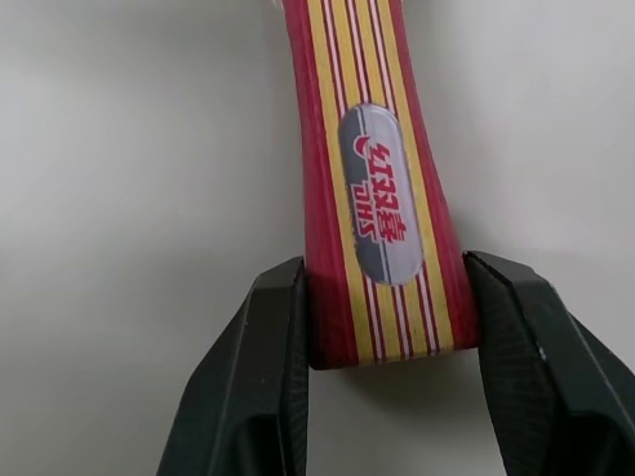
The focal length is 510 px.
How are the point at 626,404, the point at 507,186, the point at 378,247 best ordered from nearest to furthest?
1. the point at 626,404
2. the point at 378,247
3. the point at 507,186

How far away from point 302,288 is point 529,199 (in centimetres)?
6.2

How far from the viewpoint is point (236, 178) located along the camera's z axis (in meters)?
0.118

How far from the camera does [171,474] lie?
0.057 metres

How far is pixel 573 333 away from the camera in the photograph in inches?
2.65

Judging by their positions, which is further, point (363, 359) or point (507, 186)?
point (507, 186)

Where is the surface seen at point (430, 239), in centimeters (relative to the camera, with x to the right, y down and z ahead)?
(1.9, 0.0, 8.6)

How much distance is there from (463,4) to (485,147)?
0.039 meters

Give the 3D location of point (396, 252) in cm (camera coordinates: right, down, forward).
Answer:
(1.3, 0.2, 8.4)

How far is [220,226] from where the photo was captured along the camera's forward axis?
0.115 metres

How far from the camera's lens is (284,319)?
7.2 cm

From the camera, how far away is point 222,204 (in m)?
0.117

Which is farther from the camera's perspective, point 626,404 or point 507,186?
point 507,186

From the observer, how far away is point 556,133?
12.1 centimetres

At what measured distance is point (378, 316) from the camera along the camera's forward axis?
0.082 m

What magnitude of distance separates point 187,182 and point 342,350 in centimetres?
5.9

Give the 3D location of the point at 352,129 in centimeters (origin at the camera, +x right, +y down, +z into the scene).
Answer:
(0.6, -1.9, 9.0)

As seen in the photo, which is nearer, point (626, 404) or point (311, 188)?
point (626, 404)

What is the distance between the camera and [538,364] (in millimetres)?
65

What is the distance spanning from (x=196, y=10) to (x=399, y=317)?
9.4 cm

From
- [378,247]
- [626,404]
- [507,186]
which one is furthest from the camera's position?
[507,186]

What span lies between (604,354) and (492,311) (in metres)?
0.019

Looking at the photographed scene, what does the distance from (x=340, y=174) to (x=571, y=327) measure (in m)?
0.043
